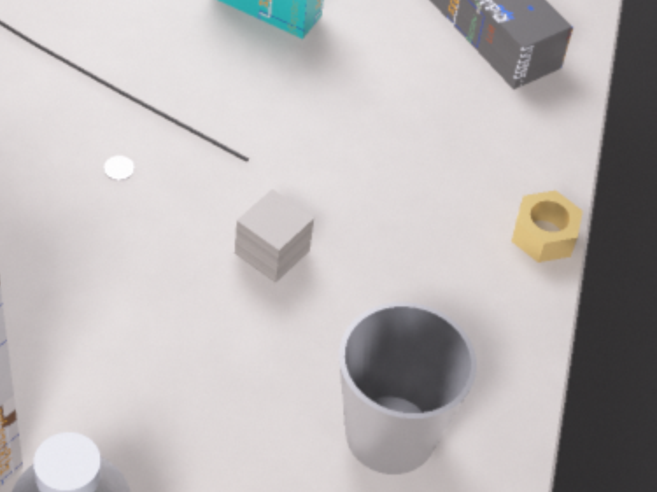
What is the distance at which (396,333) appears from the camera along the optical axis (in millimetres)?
877

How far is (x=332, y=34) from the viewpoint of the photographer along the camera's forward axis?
1.094 m

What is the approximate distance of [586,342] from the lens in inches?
74.29

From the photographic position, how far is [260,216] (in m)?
0.949

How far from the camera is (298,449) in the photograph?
2.930ft

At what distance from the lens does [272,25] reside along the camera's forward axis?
1093 millimetres
